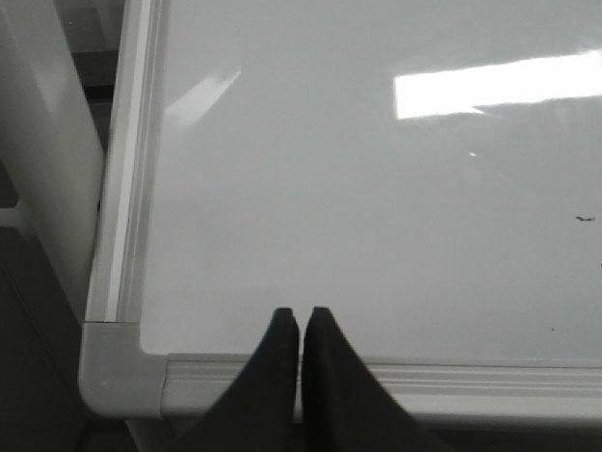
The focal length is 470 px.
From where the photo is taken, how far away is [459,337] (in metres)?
0.157

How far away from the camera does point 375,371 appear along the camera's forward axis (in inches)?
6.11

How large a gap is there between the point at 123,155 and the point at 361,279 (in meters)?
0.099

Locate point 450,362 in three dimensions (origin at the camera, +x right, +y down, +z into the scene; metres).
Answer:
(0.048, 0.044, 0.155)

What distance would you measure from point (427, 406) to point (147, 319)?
0.097 meters

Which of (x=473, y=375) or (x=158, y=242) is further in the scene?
(x=158, y=242)

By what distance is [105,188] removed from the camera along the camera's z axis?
0.572 feet

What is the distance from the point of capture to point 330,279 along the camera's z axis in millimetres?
167

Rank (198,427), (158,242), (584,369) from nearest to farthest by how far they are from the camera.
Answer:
(198,427) → (584,369) → (158,242)

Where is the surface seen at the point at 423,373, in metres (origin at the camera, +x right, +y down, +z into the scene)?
(0.039, 0.047, 0.156)

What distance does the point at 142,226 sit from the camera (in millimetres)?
173

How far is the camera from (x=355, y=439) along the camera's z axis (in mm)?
66

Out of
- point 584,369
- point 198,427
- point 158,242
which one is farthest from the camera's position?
point 158,242

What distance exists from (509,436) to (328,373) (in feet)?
0.325

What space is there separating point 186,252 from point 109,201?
0.109 ft

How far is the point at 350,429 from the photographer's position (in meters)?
0.068

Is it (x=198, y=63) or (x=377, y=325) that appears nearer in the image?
(x=377, y=325)

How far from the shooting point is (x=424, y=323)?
159 mm

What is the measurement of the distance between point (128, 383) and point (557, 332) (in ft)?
0.454

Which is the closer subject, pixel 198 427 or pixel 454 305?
pixel 198 427

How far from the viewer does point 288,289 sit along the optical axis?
0.550ft

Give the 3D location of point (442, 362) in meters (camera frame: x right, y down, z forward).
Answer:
(0.045, 0.044, 0.155)

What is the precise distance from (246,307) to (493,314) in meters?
0.083
